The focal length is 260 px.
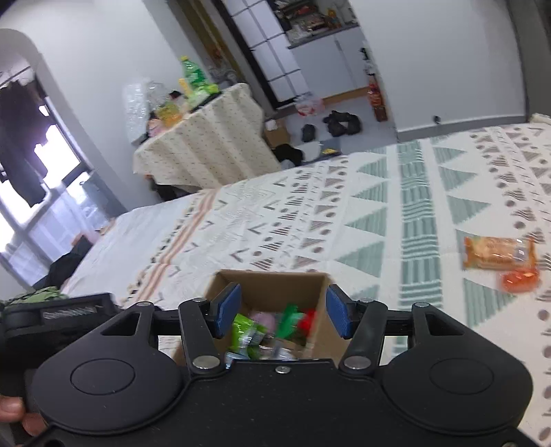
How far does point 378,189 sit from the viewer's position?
0.46 m

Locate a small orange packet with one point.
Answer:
(518,279)

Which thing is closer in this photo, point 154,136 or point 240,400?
point 240,400

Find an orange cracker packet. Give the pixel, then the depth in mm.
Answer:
[496, 252], 231 mm

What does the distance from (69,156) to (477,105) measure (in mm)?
3737

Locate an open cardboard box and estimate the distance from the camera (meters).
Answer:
(271,285), 0.287 meters

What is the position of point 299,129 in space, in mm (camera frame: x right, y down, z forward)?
(159, -895, 2269)

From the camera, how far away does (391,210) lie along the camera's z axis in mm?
409

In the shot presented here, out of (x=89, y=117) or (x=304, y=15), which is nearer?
(x=89, y=117)

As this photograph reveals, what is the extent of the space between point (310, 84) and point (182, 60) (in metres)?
1.88

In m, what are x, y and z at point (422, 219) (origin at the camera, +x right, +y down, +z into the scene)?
(0.217, -0.010, 0.359)

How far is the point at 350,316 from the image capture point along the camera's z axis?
89 mm

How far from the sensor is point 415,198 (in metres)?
0.40

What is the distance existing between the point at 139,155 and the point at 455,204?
3.519 feet

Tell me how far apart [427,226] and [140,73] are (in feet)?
6.75

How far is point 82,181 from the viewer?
1911mm

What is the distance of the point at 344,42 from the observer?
1.98m

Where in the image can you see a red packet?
(307, 320)

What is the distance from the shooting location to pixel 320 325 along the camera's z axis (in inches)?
8.11

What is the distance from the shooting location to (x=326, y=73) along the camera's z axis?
228.8 cm

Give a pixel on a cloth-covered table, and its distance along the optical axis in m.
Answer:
(202,148), 0.886 m

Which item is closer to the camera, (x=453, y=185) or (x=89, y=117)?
(x=453, y=185)
